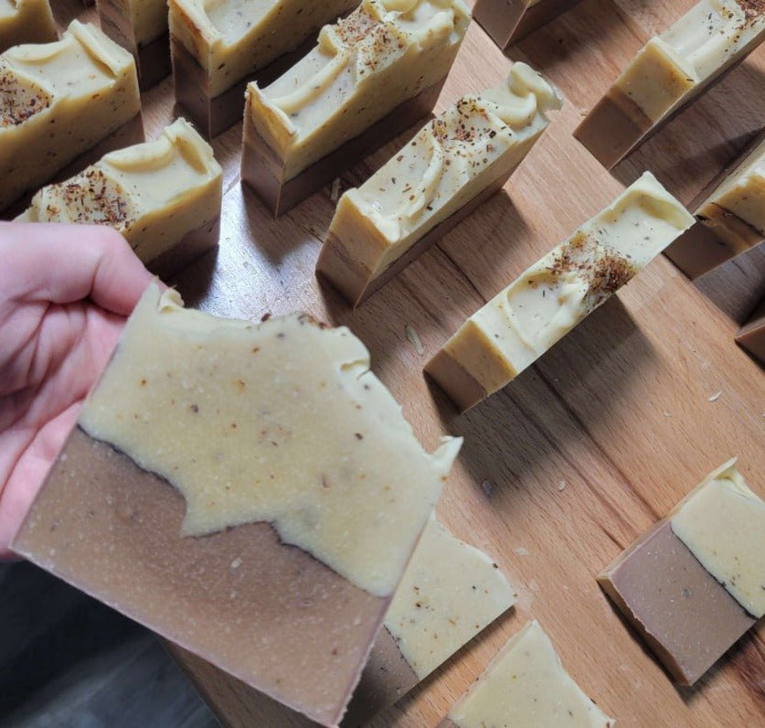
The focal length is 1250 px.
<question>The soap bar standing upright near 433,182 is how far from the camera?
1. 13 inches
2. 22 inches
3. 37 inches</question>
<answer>1</answer>
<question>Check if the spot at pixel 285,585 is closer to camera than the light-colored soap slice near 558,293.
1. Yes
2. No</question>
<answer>1</answer>
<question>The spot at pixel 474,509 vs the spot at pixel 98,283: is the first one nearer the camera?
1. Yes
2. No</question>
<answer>2</answer>
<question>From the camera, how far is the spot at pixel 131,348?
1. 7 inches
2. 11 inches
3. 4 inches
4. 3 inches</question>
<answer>2</answer>
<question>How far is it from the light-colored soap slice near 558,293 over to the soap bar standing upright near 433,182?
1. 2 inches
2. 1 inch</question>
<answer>1</answer>
